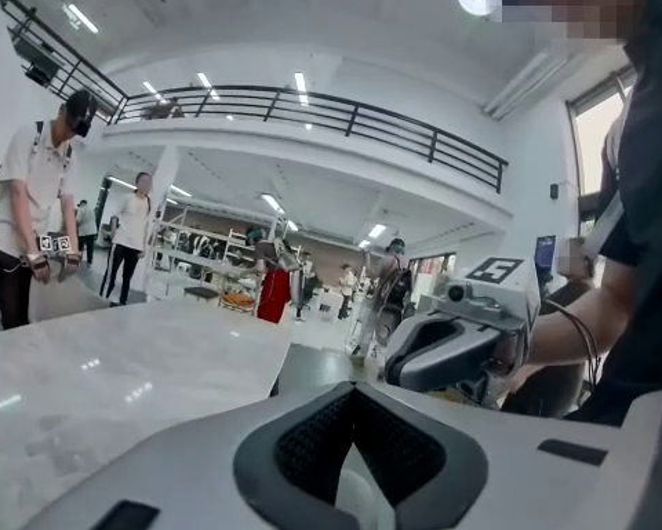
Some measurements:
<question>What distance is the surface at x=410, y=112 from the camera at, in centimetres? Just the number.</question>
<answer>297</answer>
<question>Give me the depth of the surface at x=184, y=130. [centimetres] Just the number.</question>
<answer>271</answer>
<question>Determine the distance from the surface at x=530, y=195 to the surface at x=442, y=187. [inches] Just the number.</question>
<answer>53</answer>
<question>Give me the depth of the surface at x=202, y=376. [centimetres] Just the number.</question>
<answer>45</answer>
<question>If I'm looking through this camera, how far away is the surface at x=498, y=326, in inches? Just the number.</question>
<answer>6</answer>
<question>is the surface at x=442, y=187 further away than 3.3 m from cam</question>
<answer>no</answer>
